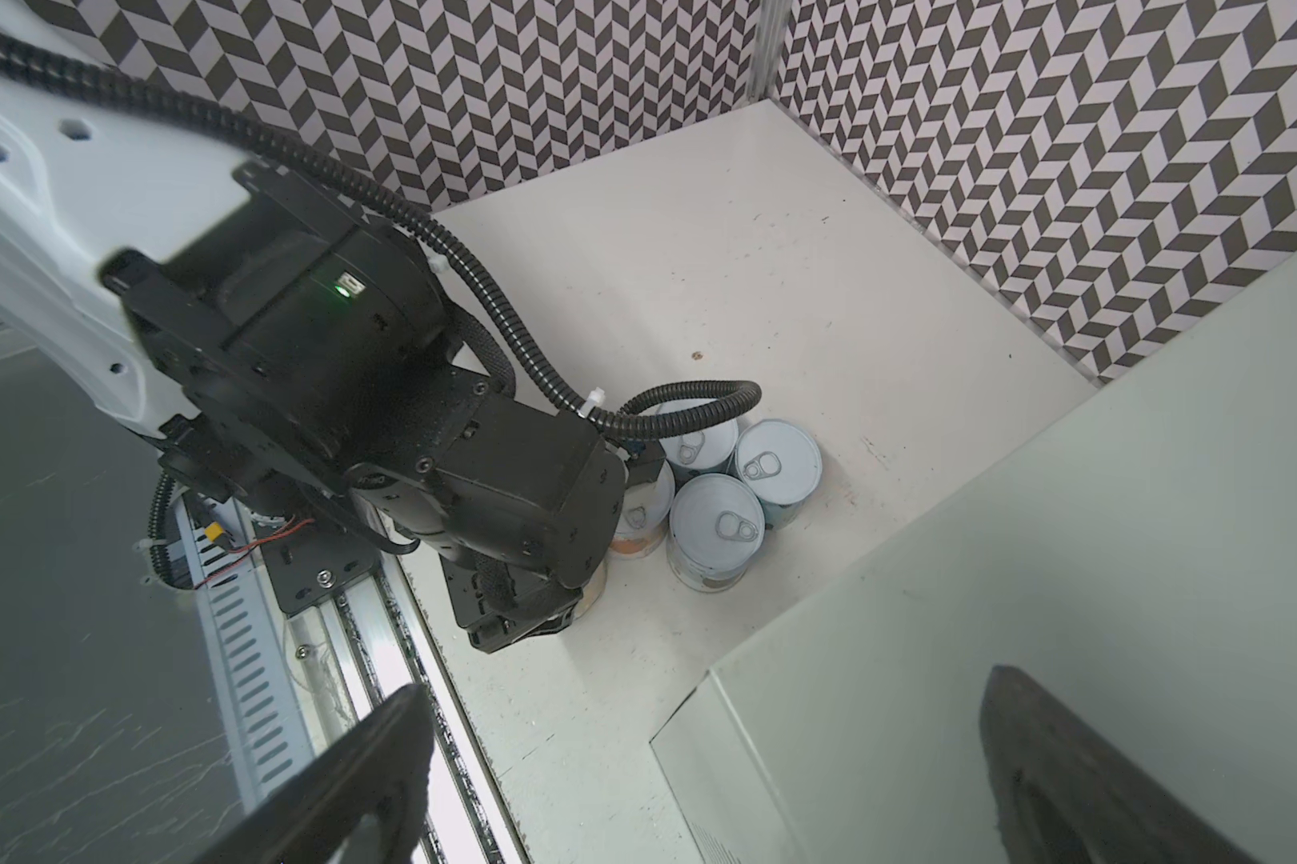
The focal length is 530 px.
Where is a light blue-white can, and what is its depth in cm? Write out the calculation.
Location: (774, 466)
Edge pixels: (753, 425), (802, 502)
Apparent size = √((802 − 753)² + (502 − 425)²) = 91 px
Real size ≈ 7.3 cm
Distance = focal length × real size ÷ apparent size = 530 × 7.3 ÷ 91 = 42.5 cm
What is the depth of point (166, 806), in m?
0.342
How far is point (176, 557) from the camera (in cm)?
41.6
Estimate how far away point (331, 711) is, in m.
0.378
